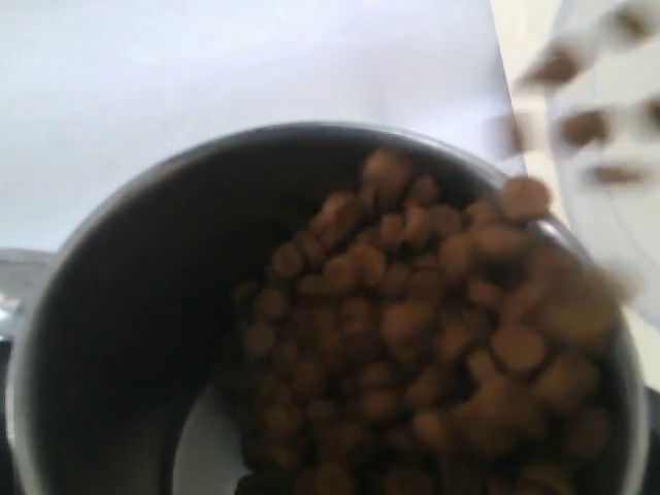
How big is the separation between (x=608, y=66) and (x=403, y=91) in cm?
14.2

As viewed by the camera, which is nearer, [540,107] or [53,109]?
[53,109]

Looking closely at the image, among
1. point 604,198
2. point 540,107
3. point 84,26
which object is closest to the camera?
point 84,26

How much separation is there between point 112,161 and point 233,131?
8.4 cm

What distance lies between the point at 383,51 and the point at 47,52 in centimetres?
23.2

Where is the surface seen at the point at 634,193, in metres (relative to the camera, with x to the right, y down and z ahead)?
(0.202, -0.021, 0.337)

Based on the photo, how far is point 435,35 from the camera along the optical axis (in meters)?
0.41

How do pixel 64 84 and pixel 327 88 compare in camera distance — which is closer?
pixel 64 84

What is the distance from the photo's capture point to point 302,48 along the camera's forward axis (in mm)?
370

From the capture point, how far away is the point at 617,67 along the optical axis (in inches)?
12.56

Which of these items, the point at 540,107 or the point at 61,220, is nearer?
the point at 61,220

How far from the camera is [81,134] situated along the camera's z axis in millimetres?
342

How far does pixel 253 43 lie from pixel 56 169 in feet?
0.52

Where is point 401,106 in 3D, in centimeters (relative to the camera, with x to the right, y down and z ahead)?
(5.9, -9.4, 40.5)

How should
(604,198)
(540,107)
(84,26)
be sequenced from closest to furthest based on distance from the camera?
(84,26) < (604,198) < (540,107)

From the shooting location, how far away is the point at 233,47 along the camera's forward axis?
0.35 meters

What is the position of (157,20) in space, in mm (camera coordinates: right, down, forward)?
(-113, -136, 340)

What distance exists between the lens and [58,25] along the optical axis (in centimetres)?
32.8

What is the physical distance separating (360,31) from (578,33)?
149 millimetres

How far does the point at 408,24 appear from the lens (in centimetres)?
39.5

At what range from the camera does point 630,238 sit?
353mm

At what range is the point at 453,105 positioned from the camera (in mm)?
421

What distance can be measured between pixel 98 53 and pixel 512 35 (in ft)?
1.01
